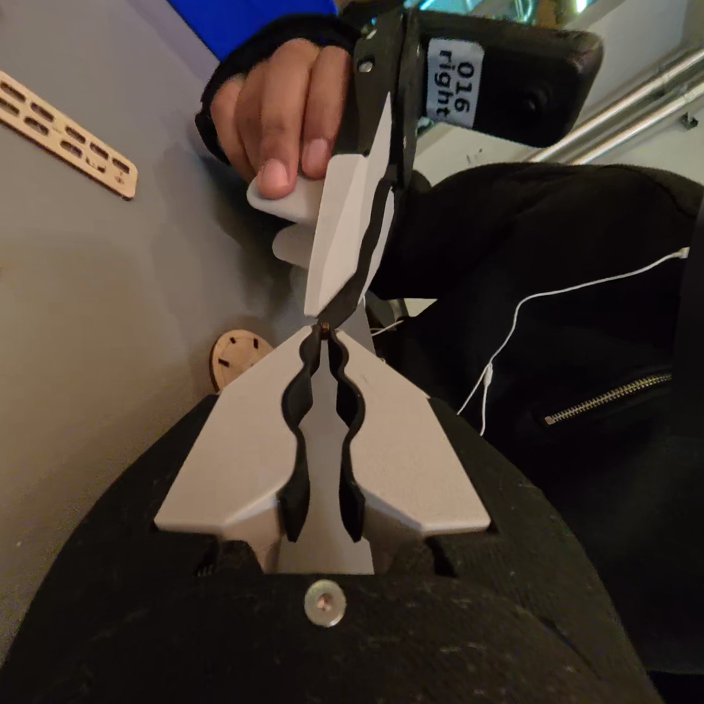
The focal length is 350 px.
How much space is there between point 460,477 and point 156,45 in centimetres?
32.5

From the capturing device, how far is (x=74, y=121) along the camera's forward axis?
0.499 feet

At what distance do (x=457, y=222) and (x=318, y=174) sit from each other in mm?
253

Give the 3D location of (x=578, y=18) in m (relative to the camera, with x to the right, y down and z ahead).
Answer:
(1.450, -2.136, 2.433)

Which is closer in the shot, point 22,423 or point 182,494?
point 182,494

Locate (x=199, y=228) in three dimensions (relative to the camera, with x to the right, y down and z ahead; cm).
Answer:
(-8.6, -6.9, 19.3)

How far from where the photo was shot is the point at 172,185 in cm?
19.0

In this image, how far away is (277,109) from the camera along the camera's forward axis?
0.516 ft

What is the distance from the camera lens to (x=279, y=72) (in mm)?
162

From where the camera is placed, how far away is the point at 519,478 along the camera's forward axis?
0.075 meters

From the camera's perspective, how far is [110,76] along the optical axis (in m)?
0.185

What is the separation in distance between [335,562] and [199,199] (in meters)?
0.215

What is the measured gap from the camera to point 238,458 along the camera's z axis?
7.5 centimetres

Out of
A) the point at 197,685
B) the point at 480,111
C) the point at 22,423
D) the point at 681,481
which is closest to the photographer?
the point at 197,685

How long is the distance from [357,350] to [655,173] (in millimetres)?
362

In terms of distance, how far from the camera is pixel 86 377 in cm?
11.0
